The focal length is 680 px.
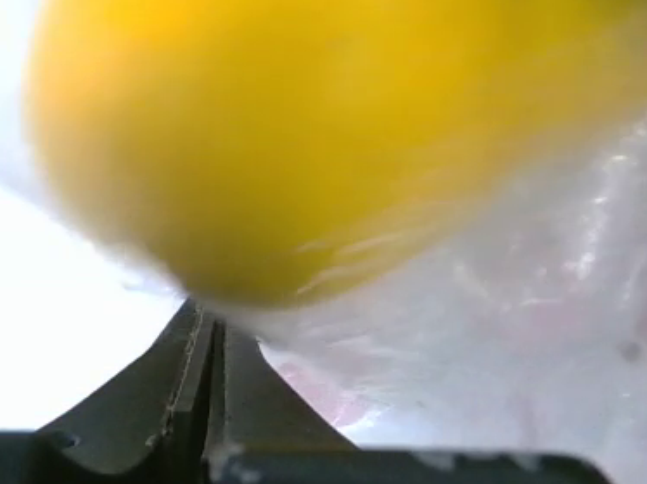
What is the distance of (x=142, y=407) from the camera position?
8.4 centimetres

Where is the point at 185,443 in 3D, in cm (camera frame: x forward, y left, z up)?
(7.6, 1.6, -2.3)

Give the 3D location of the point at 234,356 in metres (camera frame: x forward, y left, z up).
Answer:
(0.105, 0.014, -0.018)

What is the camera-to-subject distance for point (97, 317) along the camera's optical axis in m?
0.182

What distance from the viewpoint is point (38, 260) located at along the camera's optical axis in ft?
0.560

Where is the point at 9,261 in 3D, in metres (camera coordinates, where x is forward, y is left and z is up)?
(0.172, 0.084, -0.005)

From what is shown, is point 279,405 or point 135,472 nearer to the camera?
point 135,472

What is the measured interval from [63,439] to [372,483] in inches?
1.98

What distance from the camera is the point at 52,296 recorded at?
179 millimetres

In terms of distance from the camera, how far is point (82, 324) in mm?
185

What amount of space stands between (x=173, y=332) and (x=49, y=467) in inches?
3.24

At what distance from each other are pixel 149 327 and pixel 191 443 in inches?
4.43

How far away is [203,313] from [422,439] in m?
0.099

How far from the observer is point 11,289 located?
17.9cm

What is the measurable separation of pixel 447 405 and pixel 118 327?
9.7 centimetres

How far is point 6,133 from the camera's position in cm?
14.7

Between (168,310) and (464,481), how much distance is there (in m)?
0.151

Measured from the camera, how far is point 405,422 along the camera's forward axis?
205 mm

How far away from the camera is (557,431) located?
204mm
